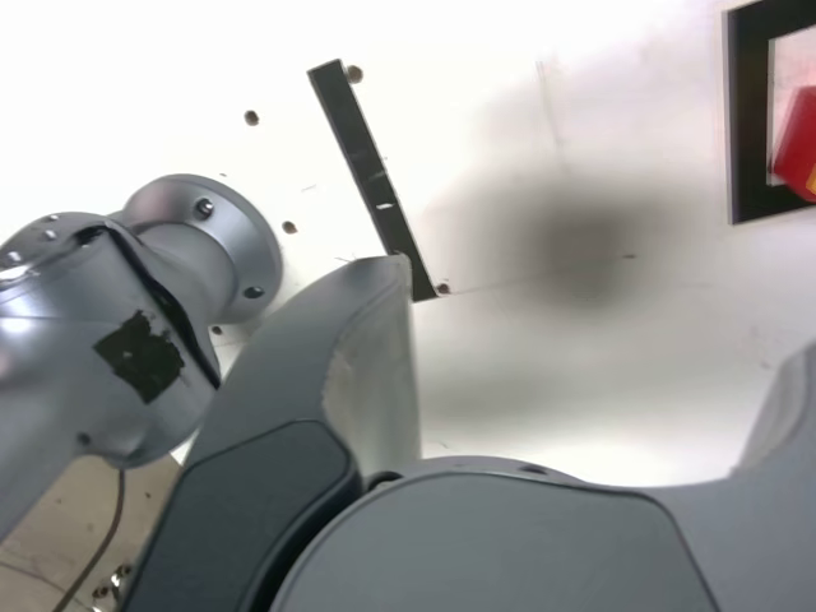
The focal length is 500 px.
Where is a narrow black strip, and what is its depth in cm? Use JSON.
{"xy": [329, 82], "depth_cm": 25.7}
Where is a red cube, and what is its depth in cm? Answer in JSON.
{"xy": [794, 166], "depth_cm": 23.4}
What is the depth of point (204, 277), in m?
0.281
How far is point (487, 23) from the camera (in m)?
0.231
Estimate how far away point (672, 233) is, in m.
0.275
